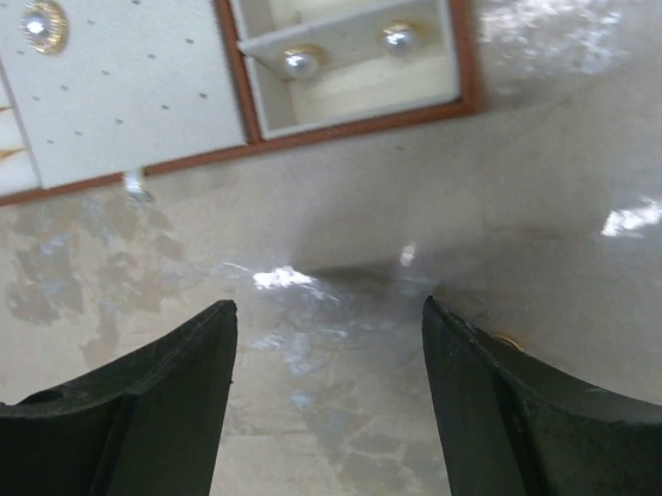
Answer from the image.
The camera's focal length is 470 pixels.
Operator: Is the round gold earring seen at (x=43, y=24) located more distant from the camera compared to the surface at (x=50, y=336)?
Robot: no
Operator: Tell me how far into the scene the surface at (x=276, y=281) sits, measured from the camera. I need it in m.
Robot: 0.171 meters
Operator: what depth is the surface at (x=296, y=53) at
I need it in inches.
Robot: 4.9 inches
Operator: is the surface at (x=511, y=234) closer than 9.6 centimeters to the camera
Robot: no
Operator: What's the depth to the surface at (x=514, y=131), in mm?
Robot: 126 millimeters
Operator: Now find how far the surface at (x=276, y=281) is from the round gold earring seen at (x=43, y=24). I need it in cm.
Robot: 11.0 centimeters
